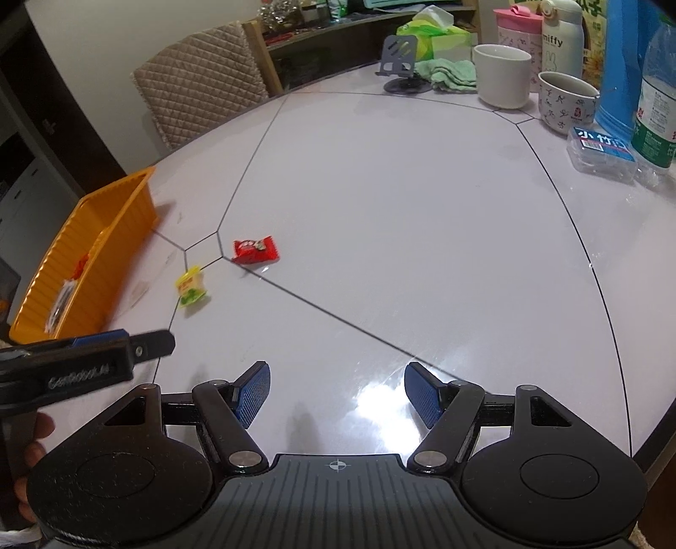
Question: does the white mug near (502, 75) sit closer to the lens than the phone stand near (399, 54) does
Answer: yes

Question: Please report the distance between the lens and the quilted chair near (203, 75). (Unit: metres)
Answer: 0.852

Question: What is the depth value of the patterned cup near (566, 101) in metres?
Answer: 0.248

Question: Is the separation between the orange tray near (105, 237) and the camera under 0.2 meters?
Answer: no

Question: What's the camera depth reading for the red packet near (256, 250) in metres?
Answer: 0.277

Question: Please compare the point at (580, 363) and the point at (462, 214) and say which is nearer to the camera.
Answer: point at (580, 363)

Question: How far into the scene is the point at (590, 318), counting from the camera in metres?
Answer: 0.182

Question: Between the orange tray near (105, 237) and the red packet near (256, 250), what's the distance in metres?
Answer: 0.191

